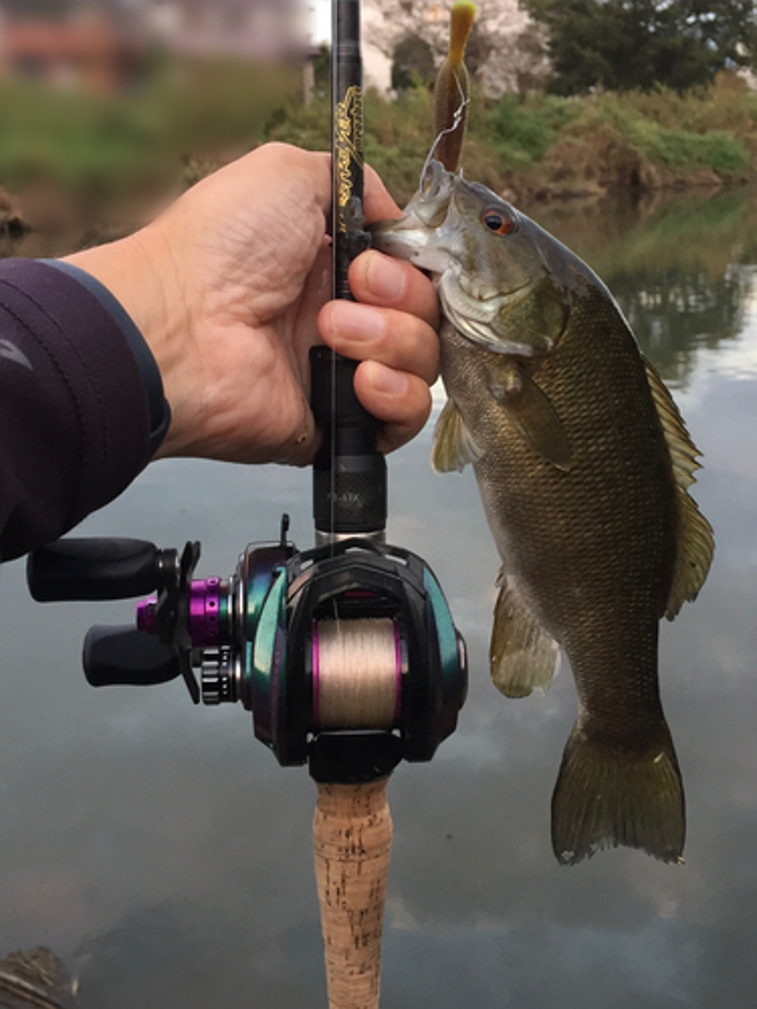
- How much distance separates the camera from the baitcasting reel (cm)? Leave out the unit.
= 39
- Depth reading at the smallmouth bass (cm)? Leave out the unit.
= 43
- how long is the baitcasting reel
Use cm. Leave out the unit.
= 11
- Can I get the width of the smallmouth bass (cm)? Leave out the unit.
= 6
